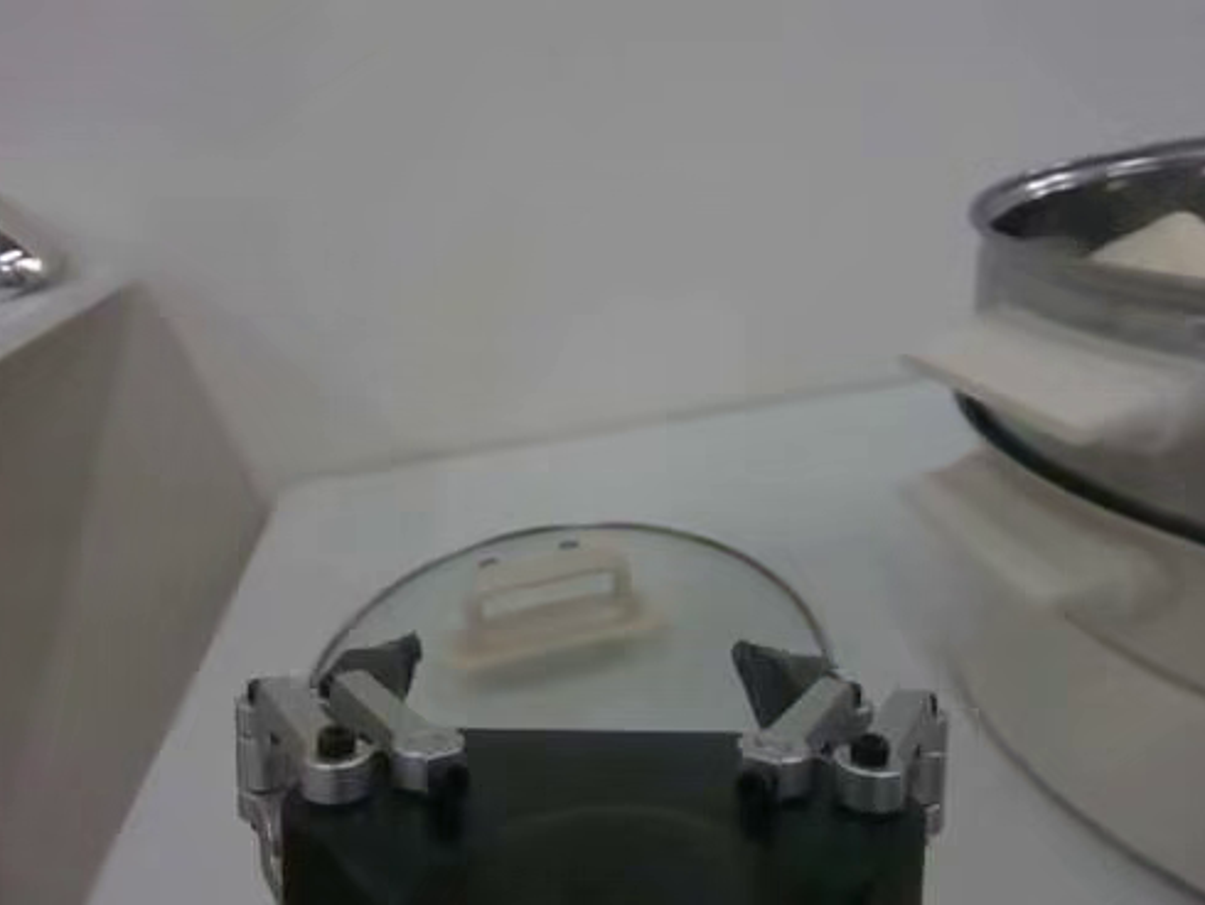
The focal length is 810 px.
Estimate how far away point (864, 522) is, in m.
0.524
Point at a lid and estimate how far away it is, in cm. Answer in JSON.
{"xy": [581, 623], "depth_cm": 41.1}
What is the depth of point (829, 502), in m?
0.550
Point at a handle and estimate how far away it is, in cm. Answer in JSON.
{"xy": [1095, 392], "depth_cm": 21.8}
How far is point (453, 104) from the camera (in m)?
0.586
